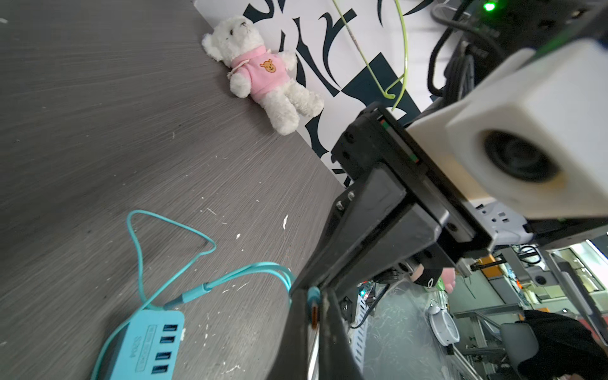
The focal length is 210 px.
How big is the sideways gap from the hand to the blue power strip at (144, 357), and which way? Left 6.1 inches
How far above or below the gripper's pointing line is the blue power strip at (144, 357) in the wrist camera image? Down 5.4 inches
How much farther forward along the tool axis is the blue power strip at (144, 357) than the fingertips? 1.8 inches
